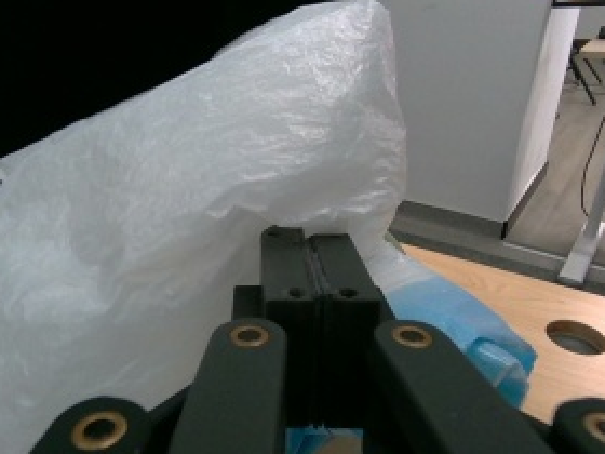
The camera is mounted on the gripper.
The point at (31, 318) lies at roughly 119 millimeters from the camera.
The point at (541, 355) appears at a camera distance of 437 millimeters.
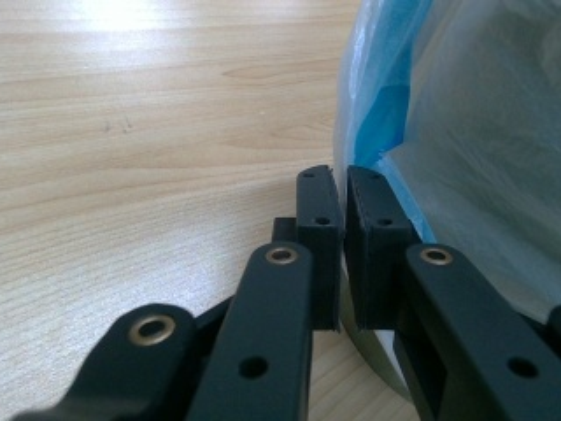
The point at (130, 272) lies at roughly 175 millimeters from the camera.
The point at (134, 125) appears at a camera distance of 216 millimeters.
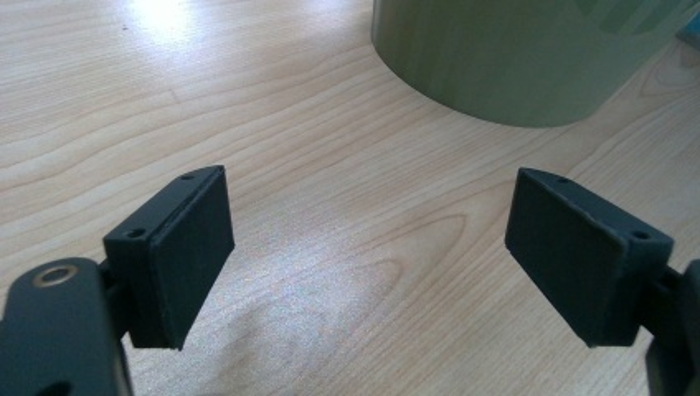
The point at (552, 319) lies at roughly 135 millimeters from the camera.
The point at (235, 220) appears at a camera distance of 144 millimeters.
